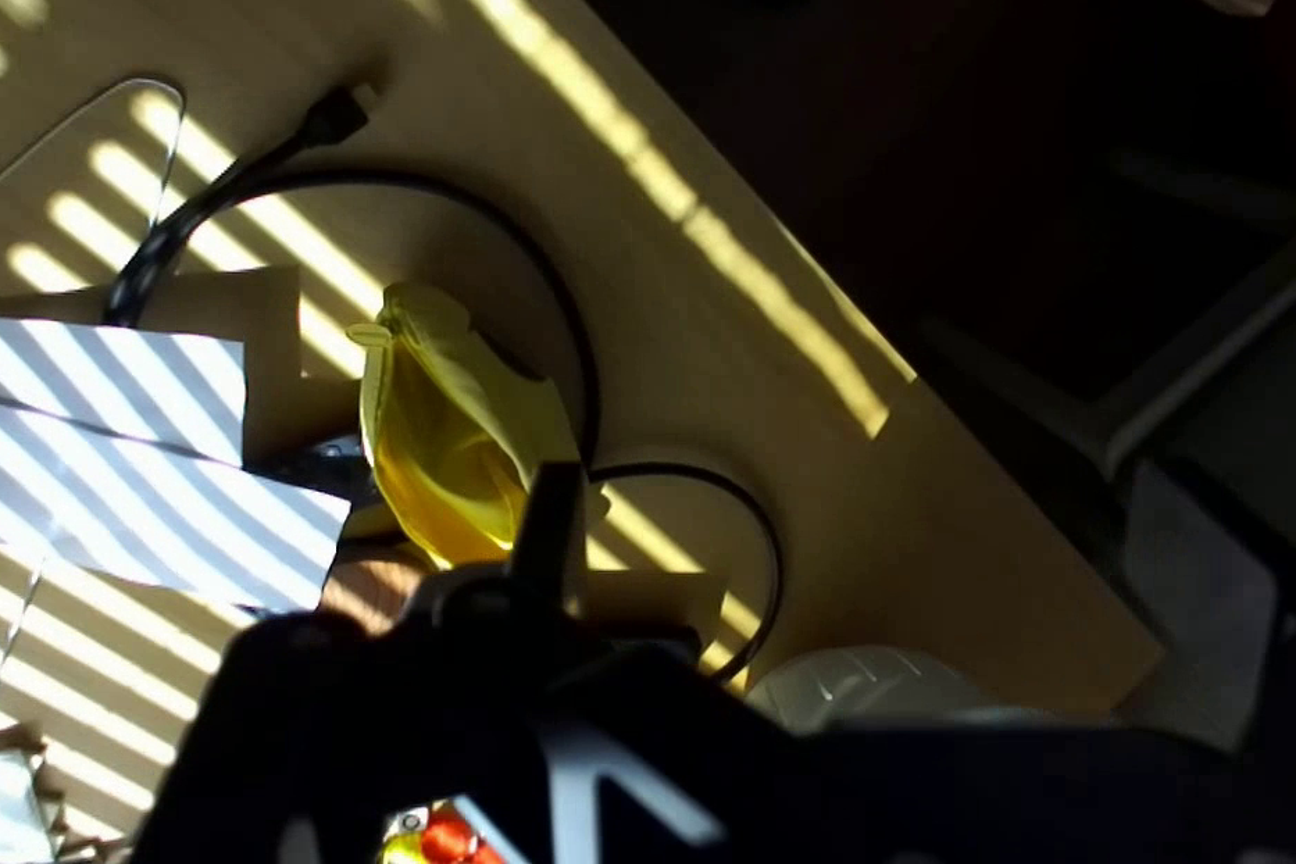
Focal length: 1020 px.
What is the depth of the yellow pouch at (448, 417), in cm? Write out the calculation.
Real size ≈ 8.7 cm
Opposite edges: (383, 495), (498, 359)
Size in the image = √((498 - 383)² + (495 - 359)²) = 178 px
Depth = focal length × real size / size in the image = 1020 × 8.7 / 178 = 49.9 cm
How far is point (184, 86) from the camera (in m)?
0.46
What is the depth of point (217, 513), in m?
0.52
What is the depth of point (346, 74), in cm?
48.0
